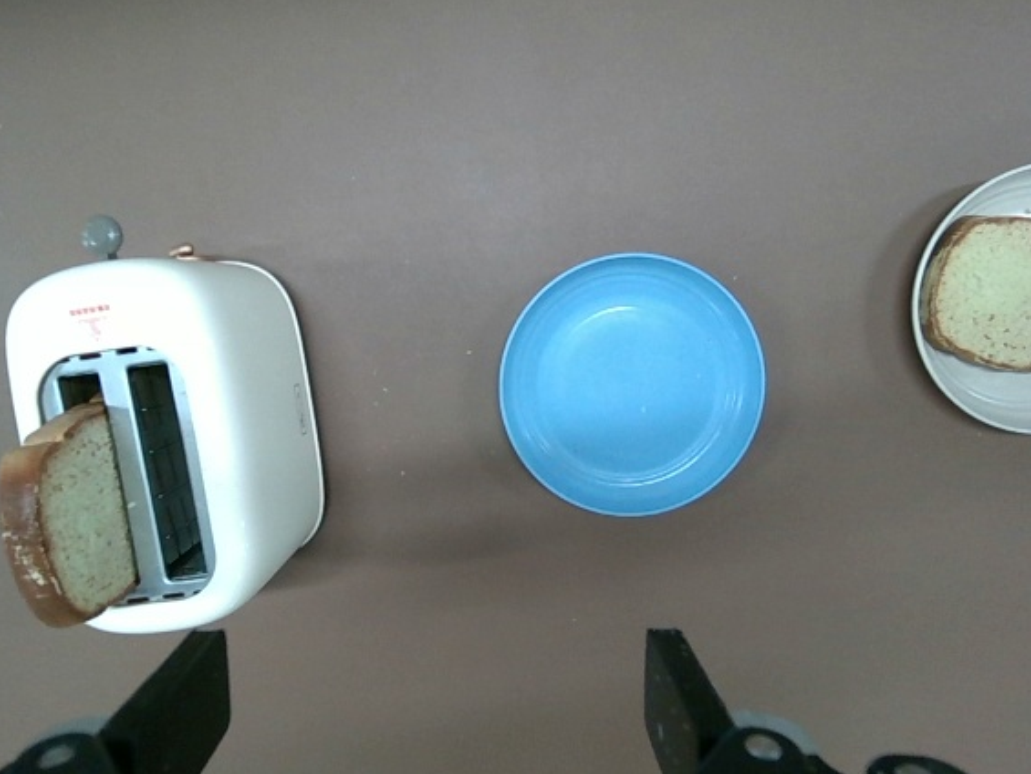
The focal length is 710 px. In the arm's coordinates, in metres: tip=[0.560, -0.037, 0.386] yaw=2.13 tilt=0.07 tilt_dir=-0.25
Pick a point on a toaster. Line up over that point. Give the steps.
Toaster: at (188, 342)
Where the gripper would land: (496, 386)
Gap right in the picture ≈ -0.168 m
Gap up in the picture ≈ 0.052 m
Picture right, in the arm's axes = (cos(yaw), sin(yaw)) = (cos(2.13), sin(2.13)) = (-0.531, 0.848)
Picture up, in the arm's axes = (-sin(yaw), cos(yaw)) = (-0.848, -0.531)
Move = gap right × picture right + gap up × picture up = -0.168 × (-0.531, 0.848) + 0.052 × (-0.848, -0.531) = (0.045, -0.170) m
New position = tip + move = (0.560, -0.037) + (0.045, -0.170) = (0.605, -0.207) m
Distance to move = √(0.045² + (-0.170)²) = 0.176 m
Lined up to begin with (within 0.02 m)? 0.176 ≥ 0.02, so no
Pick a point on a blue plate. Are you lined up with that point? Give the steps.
Blue plate: at (634, 369)
Where the gripper would land: (496, 386)
Gap right in the picture ≈ 0.106 m
Gap up in the picture ≈ 0.014 m
Picture right, in the arm's axes = (cos(yaw), sin(yaw)) = (cos(2.13), sin(2.13)) = (-0.531, 0.848)
Picture up, in the arm's axes = (-sin(yaw), cos(yaw)) = (-0.848, -0.531)
Move = gap right × picture right + gap up × picture up = 0.106 × (-0.531, 0.848) + 0.014 × (-0.848, -0.531) = (-0.068, 0.082) m
New position = tip + move = (0.560, -0.037) + (-0.068, 0.082) = (0.492, 0.045) m
Distance to move = √((-0.068)² + 0.082²) = 0.107 m
Lined up (within 0.02 m)? 0.107 ≥ 0.02, so no
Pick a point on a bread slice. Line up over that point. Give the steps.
Bread slice: at (62, 504)
Where the gripper would land: (496, 386)
Gap right in the picture ≈ -0.213 m
Gap up in the picture ≈ -0.026 m
Picture right, in the arm's axes = (cos(yaw), sin(yaw)) = (cos(2.13), sin(2.13)) = (-0.531, 0.848)
Picture up, in the arm's axes = (-sin(yaw), cos(yaw)) = (-0.848, -0.531)
Move = gap right × picture right + gap up × picture up = -0.213 × (-0.531, 0.848) + (-0.026) × (-0.848, -0.531) = (0.135, -0.167) m
New position = tip + move = (0.560, -0.037) + (0.135, -0.167) = (0.695, -0.204) m
Distance to move = √(0.135² + (-0.167)²) = 0.215 m
Lined up to begin with (within 0.02 m)? 0.215 ≥ 0.02, so no
